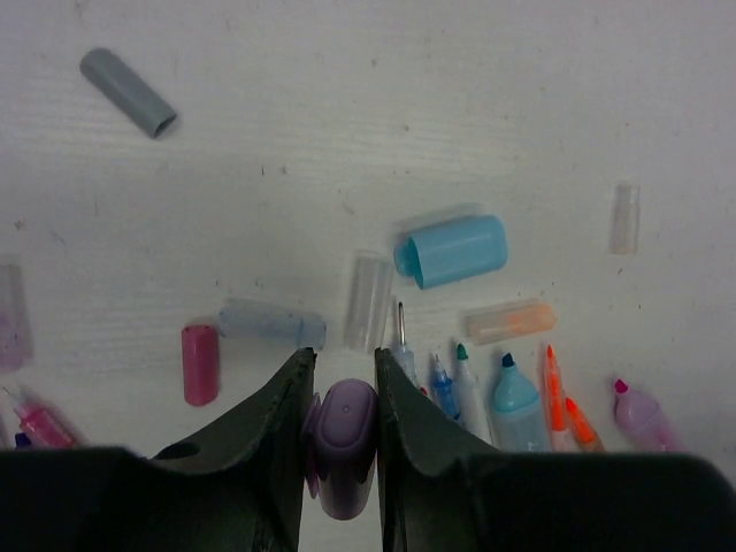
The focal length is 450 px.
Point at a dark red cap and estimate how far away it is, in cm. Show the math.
Position in the image: (198, 362)
Endpoints: (200, 323), (200, 406)
Size in the image = 406 − 323 = 83 px
Real size ≈ 3.4 cm
Distance from the camera = focal length × real size / size in the image = 450 × 3.4 / 83 = 18.4 cm
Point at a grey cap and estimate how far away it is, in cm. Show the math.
Position in the image: (129, 92)
Endpoints: (114, 104), (140, 77)
Size in the image = √((140 − 114)² + (104 − 77)²) = 37 px
Real size ≈ 1.3 cm
Distance from the camera = focal length × real size / size in the image = 450 × 1.3 / 37 = 15.8 cm
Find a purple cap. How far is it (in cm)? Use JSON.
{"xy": [342, 443], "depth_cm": 10.3}
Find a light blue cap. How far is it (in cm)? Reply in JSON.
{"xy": [451, 248], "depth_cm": 18.1}
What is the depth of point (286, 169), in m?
0.174
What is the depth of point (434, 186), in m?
0.190
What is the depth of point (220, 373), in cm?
18.4
